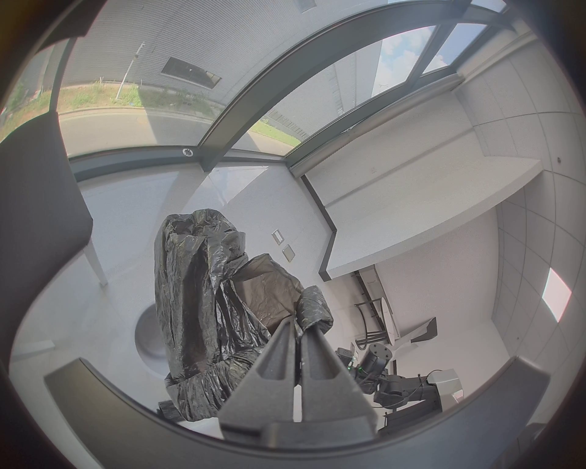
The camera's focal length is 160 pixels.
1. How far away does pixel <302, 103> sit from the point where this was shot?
41.4 in
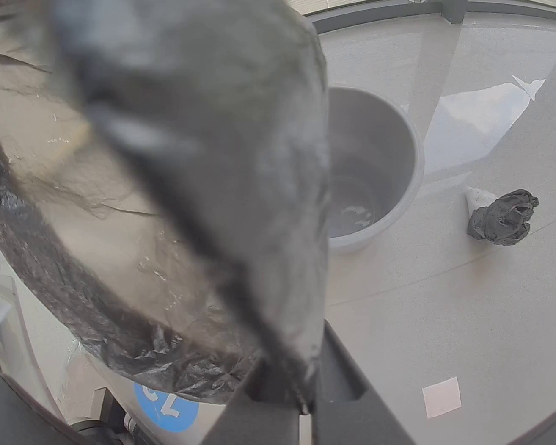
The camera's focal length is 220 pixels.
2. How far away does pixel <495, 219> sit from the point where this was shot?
9.4 in
